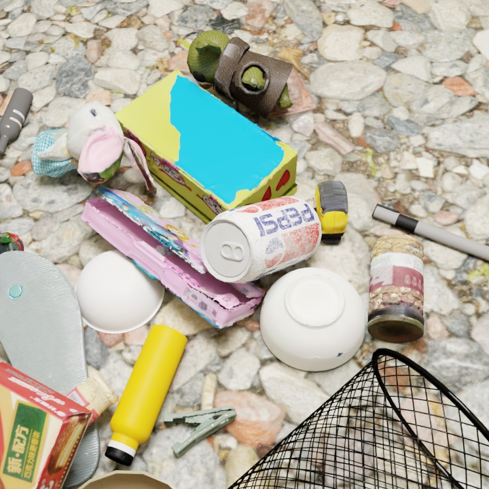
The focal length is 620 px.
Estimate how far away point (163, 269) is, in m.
0.693
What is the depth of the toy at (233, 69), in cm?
82.3
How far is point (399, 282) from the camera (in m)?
0.642
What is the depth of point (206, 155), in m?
0.752
